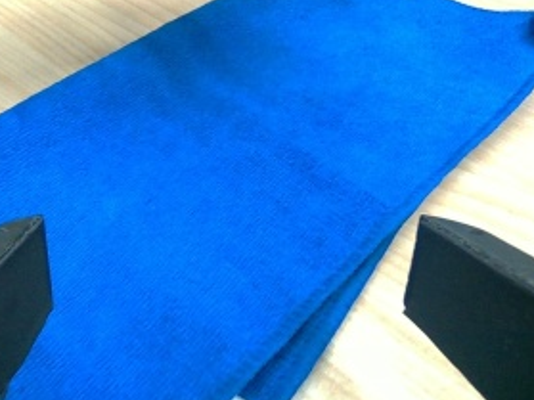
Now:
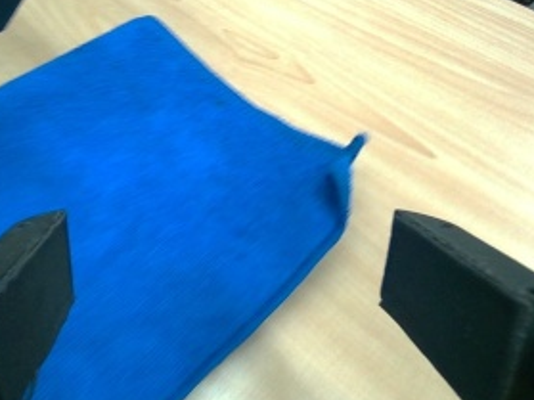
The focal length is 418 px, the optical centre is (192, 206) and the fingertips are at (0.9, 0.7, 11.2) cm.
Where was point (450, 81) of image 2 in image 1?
out of view
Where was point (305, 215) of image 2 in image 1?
[512, 58]
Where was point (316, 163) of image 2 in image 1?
[512, 25]
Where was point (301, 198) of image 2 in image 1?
[507, 47]
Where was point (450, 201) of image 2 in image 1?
out of view
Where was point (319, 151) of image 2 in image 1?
[511, 17]
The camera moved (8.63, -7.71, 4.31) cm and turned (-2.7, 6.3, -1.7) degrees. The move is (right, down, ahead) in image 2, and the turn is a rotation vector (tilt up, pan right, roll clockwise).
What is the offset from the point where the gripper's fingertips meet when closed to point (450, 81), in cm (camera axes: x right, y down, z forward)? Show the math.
Same point in image 1: out of view, so can't triangulate
Estimated depth ≈ 23.9 cm
Right of the camera ≈ 14.9 cm
Down from the camera ≈ -7.2 cm
From the fingertips = (right, down, depth) − fingertips = (14.9, -7.2, 23.9) − (0.9, 0.7, 11.2) = (14.0, -7.9, 12.7) cm
Between the fingers? no
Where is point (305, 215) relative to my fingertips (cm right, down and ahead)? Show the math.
Same point in image 1: (512, 58)
Lens distortion: small
Corrected for the turn = (512, 58) rotated by (2.7, -6.3, 1.7) degrees = (453, 56)
Disparity in y = 56 − 215 = -159 px
Pixels from centre = 56 − 206 = -150 px
Depth = (focal length × move down − pixels from centre × move ahead) / disparity = (418 × (-7.71) − (-150) × 4.31) / (-159) = (-3222.78 − (-646.5)) / (-159) = -2576.28 / (-159) = 16.2 cm
Right of the camera = (x − centre x) × depth / focal length = (305 − 192) × 16.2 / 418 = 4.4 cm
Down from the camera = (y − centre y) × depth / focal length = (215 − 206) × 16.2 / 418 = 0.3 cm
From the fingertips = (right, down, depth) − fingertips = (4.4, 0.3, 16.2) − (0.9, 0.7, 11.2) = (3.5, -0.4, 5.0) cm
Between the fingers? no
